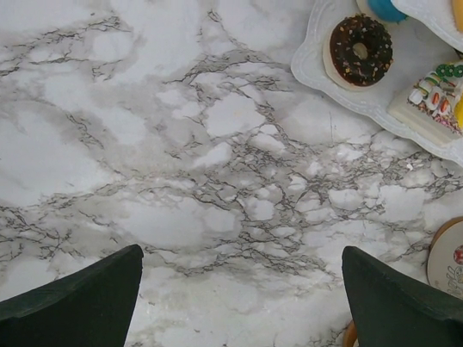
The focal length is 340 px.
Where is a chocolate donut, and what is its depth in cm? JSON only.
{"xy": [360, 47], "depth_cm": 32.6}
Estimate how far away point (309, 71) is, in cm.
32.5
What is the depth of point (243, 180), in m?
0.340
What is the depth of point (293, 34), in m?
0.336
